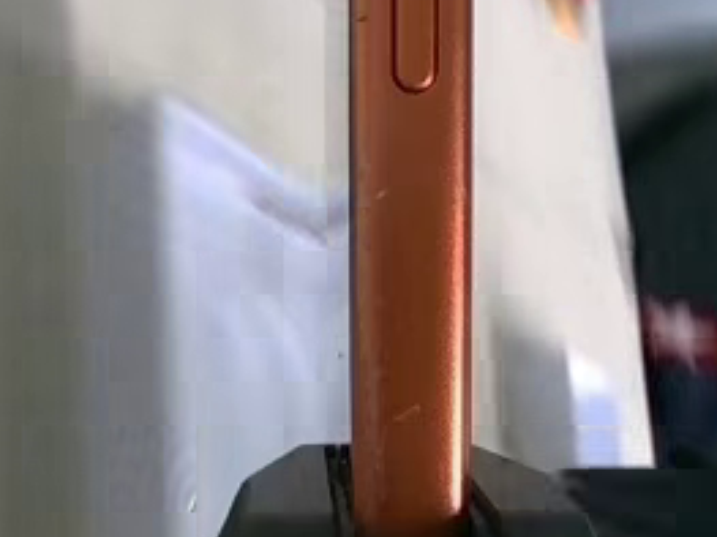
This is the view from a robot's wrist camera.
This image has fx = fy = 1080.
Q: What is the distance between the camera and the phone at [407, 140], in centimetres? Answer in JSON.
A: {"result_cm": 8.3}
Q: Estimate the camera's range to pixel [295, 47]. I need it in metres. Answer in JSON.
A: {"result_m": 0.312}
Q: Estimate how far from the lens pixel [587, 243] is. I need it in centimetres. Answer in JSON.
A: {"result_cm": 67.8}
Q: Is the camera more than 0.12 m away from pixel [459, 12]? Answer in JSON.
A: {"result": false}
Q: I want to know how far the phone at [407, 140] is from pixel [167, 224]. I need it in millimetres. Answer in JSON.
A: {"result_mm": 153}
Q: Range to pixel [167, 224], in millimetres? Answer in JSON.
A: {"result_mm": 229}
